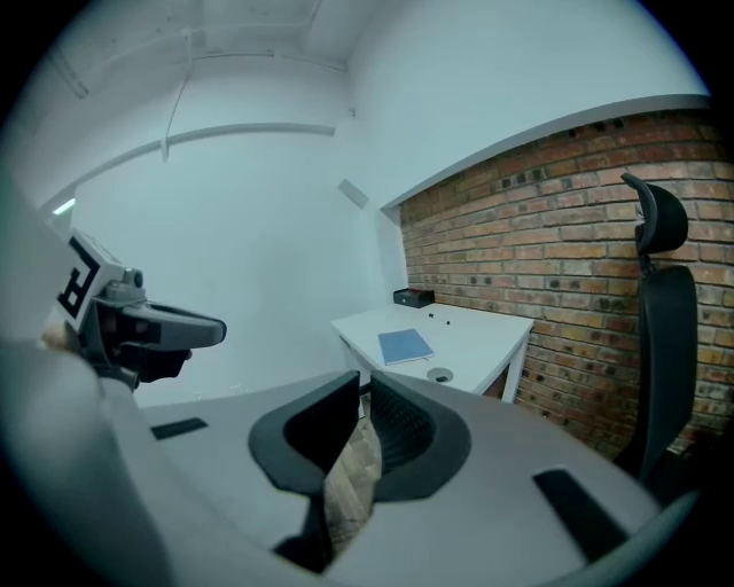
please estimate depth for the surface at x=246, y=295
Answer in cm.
93.2cm.

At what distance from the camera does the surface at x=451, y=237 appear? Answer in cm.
85.1cm.

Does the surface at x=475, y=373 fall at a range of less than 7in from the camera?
No.

